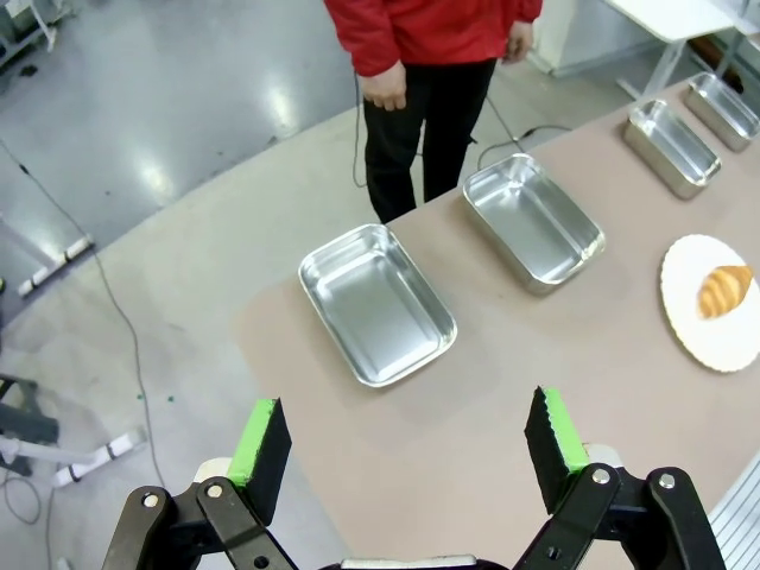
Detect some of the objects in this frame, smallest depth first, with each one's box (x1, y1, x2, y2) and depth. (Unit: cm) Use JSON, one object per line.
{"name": "white table", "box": [235, 84, 760, 564], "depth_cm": 46.5}
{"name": "croissant", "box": [698, 266, 753, 318], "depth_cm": 48.2}
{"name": "white plate", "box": [660, 235, 760, 373], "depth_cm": 48.6}
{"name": "rectangular metal tray", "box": [299, 224, 457, 387], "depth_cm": 53.6}
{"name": "rectangular metal tray", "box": [464, 154, 606, 294], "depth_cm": 57.3}
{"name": "rectangular metal tray", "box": [623, 100, 721, 200], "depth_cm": 64.7}
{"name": "rectangular metal tray", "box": [685, 72, 760, 152], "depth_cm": 70.0}

